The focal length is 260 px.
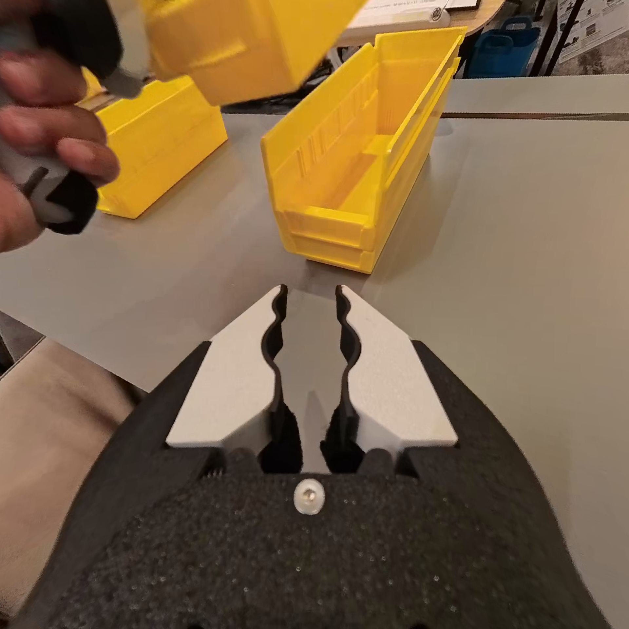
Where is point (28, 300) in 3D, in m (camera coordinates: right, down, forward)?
(-0.365, -0.018, 0.337)

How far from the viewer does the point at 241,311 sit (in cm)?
28.0

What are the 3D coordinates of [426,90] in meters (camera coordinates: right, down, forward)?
(0.092, -0.184, 0.217)

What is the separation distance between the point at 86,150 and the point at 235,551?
0.17m

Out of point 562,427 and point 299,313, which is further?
point 299,313

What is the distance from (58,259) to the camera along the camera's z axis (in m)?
0.38

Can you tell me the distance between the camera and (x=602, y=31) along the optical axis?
1.40 metres

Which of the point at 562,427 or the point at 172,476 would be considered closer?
the point at 172,476

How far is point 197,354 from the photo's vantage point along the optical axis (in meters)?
0.09

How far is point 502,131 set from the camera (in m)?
0.40

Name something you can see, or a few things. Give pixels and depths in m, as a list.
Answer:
- single bin [160, 142]: 0.408 m
- grey desk [510, 204]: 0.311 m

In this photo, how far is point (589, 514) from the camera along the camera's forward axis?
0.506ft

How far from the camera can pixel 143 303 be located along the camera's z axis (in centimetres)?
30.6

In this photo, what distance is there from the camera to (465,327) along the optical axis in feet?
0.76

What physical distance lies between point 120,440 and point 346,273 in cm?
25.0

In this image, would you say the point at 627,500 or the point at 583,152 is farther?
the point at 583,152

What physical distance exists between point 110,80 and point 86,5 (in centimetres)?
4.6

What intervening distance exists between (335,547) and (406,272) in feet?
0.87
